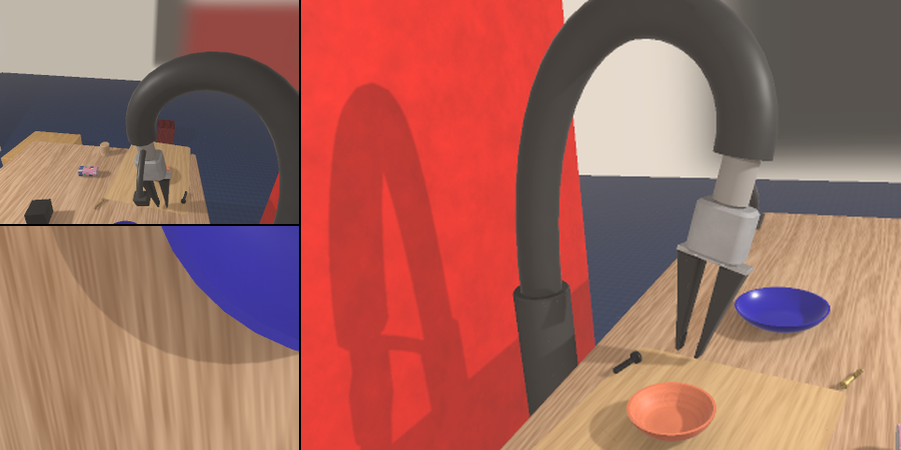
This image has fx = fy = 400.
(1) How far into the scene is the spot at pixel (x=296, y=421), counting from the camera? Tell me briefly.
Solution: 14.2 centimetres, roughly.
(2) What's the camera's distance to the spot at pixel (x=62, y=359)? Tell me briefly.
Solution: Looks like 15.3 centimetres.
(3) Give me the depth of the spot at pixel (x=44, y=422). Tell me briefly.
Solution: 16.1 centimetres or so.
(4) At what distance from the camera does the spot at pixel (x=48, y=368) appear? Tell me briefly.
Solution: Roughly 15.5 centimetres from the viewpoint.
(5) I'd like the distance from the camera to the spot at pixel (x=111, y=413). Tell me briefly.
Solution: Its depth is about 15.5 centimetres.
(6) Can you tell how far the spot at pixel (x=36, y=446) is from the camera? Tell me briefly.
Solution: About 16.5 centimetres from the camera.
